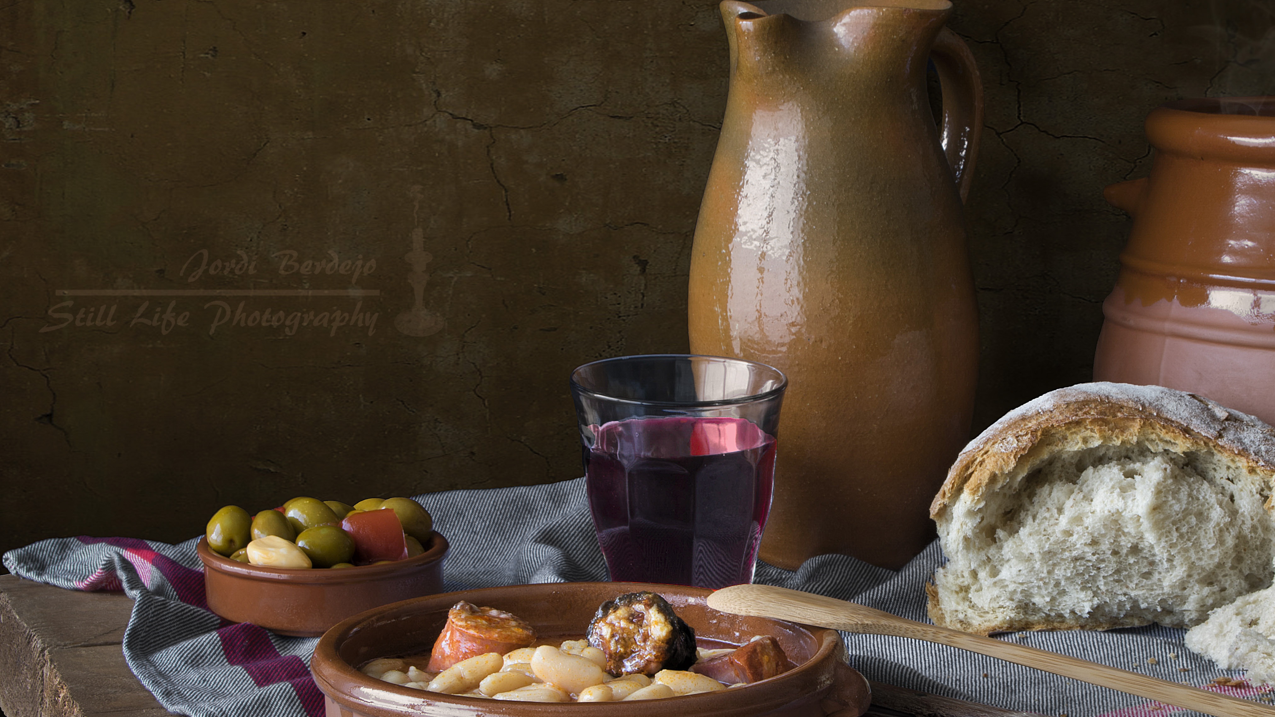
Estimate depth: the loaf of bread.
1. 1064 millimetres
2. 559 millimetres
1. 1064 millimetres
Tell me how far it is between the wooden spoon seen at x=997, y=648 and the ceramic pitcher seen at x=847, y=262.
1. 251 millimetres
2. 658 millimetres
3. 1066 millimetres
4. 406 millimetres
1. 251 millimetres
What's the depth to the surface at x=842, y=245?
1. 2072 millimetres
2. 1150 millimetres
2. 1150 millimetres
